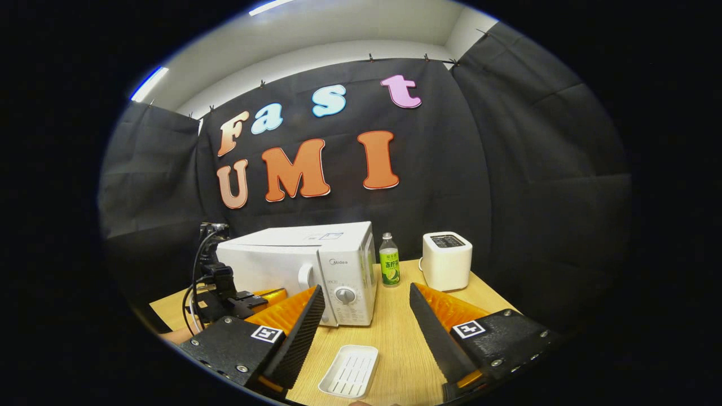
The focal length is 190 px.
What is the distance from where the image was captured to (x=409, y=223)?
2.699 ft

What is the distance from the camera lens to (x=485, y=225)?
0.742 m

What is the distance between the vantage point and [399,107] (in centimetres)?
80.8

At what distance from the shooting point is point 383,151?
829 millimetres

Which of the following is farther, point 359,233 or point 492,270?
point 492,270

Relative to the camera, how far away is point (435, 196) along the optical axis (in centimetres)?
79.6

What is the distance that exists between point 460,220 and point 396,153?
1.573 ft

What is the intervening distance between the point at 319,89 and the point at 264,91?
0.376 metres

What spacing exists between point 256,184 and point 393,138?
763mm

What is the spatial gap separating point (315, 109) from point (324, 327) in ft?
3.594

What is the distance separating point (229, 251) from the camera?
35.2 centimetres

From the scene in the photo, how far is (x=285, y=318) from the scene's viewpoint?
0.083 meters

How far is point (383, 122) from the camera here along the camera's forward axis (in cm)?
82.4

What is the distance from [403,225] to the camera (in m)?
0.828

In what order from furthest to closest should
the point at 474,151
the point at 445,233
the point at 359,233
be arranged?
the point at 474,151 > the point at 445,233 > the point at 359,233

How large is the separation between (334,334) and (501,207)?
872 millimetres

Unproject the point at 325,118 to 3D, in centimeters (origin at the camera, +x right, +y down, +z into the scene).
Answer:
(-19.5, -54.2, 85.6)

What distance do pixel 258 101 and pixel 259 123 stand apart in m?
0.215

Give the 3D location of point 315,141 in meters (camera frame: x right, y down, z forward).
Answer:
(-0.241, -0.379, 0.854)

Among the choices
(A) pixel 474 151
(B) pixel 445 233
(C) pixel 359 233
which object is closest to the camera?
(C) pixel 359 233

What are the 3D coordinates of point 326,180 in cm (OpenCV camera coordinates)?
(-17.5, -14.5, 86.9)

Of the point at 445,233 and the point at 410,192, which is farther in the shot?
the point at 410,192
